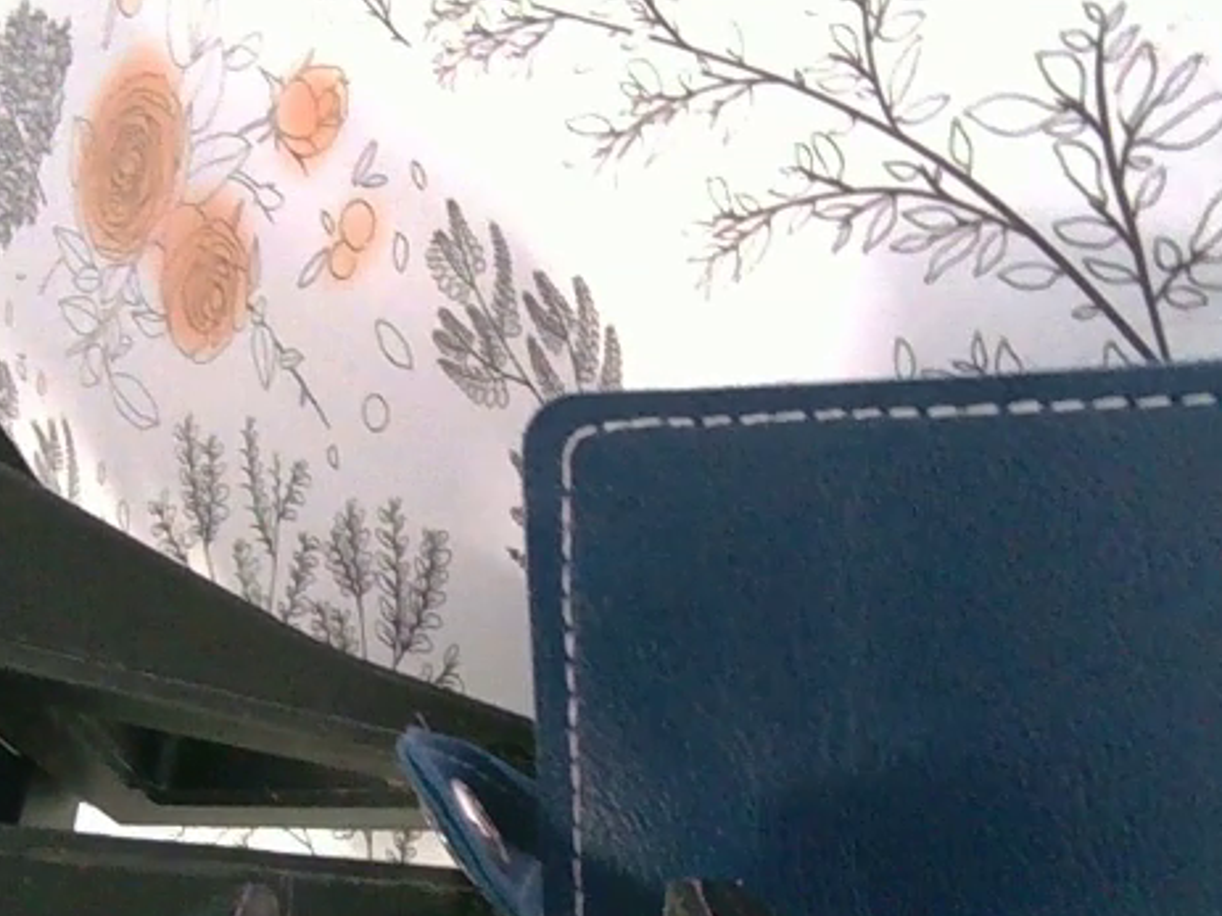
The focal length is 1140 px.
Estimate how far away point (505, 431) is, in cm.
16.6
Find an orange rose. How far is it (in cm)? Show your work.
Location: (135, 130)
Opposite edges: (114, 260), (149, 51)
Span in pixels = sqrt((149 - 114)^2 + (260 - 51)^2) = 212 px
Physical span: about 4.3 cm
Distance from the camera = focal length * physical span / span in pixels = 1140 * 4.3 / 212 = 23.1 cm
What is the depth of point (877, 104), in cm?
13.1
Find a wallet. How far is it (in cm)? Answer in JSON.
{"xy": [1022, 653], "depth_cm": 9.0}
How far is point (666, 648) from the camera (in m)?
0.099
